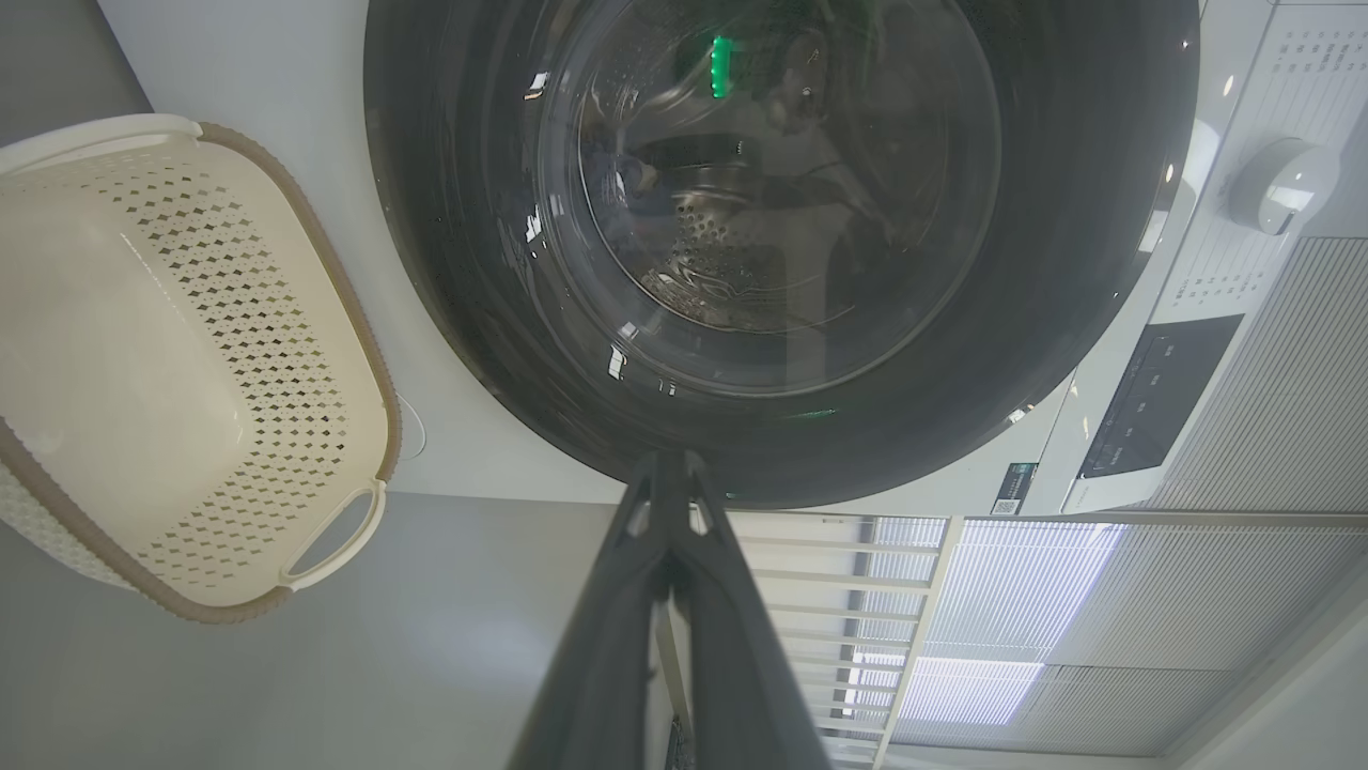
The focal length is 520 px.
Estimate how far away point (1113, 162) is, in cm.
26.5
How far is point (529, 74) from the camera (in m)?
0.299
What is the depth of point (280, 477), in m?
0.433
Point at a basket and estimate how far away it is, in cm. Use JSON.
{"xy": [201, 413], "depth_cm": 41.9}
